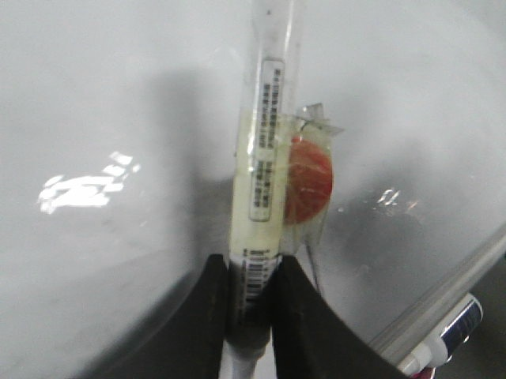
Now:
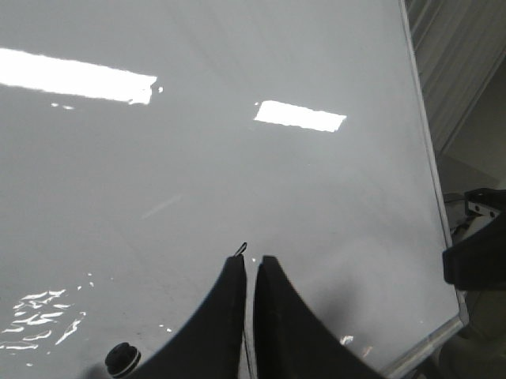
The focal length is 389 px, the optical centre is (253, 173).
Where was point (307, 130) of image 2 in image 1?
out of view
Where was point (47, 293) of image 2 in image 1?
out of view
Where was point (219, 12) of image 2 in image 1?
out of view
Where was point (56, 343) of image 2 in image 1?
out of view
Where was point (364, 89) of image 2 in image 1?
out of view
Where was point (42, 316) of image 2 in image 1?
out of view
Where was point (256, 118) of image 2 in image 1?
out of view
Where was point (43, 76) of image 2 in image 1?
out of view
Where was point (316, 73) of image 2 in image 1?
out of view
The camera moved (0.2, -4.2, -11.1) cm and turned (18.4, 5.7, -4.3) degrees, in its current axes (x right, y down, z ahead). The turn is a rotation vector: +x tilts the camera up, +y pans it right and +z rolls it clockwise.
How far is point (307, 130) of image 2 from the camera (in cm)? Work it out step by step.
In image 1: out of view, so can't triangulate
Estimated depth ≈ 37.6 cm
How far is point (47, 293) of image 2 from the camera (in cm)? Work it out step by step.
In image 1: out of view, so can't triangulate
Estimated depth ≈ 18.5 cm
